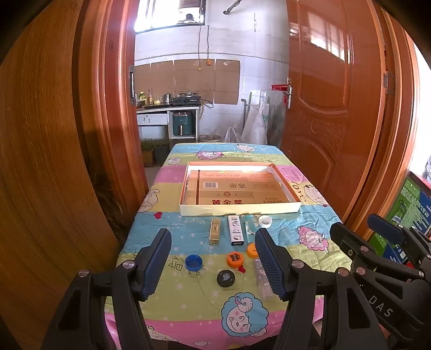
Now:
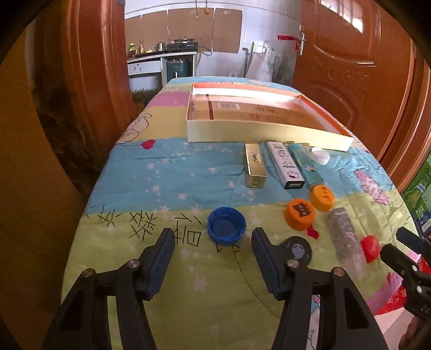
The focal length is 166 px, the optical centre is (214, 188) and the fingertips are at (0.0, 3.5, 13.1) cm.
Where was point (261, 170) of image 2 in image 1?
[217, 236]
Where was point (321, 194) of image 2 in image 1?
[252, 249]
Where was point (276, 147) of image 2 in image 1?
[232, 219]
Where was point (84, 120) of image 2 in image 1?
[119, 197]
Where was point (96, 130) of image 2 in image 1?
[125, 201]
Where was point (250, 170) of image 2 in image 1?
[210, 236]
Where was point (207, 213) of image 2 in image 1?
[186, 256]
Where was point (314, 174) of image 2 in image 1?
[253, 236]
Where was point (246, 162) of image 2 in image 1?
[210, 231]
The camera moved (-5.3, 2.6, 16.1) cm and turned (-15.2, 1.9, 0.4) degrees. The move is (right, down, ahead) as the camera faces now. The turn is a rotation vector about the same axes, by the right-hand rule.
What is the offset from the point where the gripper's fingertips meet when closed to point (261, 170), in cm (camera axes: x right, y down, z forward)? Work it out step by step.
In image 1: (217, 236)
Lens distortion: small
Without the rotation = (217, 236) rotated by (15.2, -1.9, -0.4) degrees = (212, 191)
Shift in x = 212 - 261 = -49 px
Pixels from centre = 212 - 214 = -2 px
Depth = (focal length * move right - pixels from centre * move ahead) / shift = (166 * (-5.3) - (-2) * 16.1) / (-49) = (-879.8 - (-32.2)) / (-49) = -847.6 / (-49) = 17.3 cm
Right of the camera: about 5.2 cm
Down from the camera: about -2.0 cm
Offset = (right, down, depth) - fingertips = (5.2, -2.0, 17.3) - (0.0, 3.5, 13.1) = (5.2, -5.5, 4.2) cm
Between the fingers? no
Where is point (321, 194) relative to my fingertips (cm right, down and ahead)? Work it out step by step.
In image 1: (252, 249)
Lens distortion: too large to triangulate
Depth by eye: about 15.1 cm
Right of the camera: about 11.5 cm
Down from the camera: about 0.7 cm
Offset = (right, down, depth) - fingertips = (11.5, 0.7, 15.1) - (0.0, 3.5, 13.1) = (11.5, -2.8, 2.0) cm
Between the fingers? no
